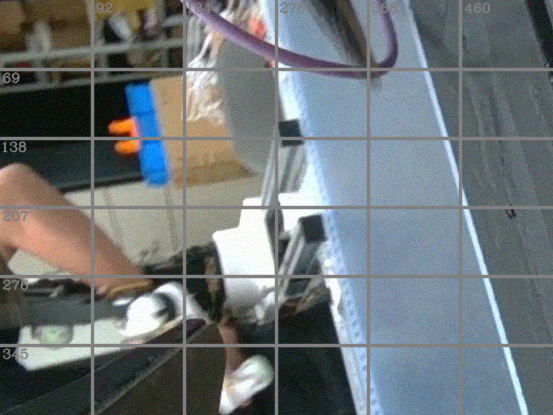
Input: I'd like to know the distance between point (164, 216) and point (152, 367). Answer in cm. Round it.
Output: 431 cm.
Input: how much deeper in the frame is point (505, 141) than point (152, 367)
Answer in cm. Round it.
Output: 26 cm.
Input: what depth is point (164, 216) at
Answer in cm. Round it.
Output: 439 cm.
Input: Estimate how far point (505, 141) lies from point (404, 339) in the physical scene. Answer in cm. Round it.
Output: 27 cm.
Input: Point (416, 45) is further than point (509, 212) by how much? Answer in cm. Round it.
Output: 10 cm.
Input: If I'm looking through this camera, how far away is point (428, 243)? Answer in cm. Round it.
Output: 51 cm.
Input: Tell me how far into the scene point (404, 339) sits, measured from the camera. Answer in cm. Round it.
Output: 61 cm.
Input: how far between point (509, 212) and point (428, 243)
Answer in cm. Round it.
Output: 14 cm.
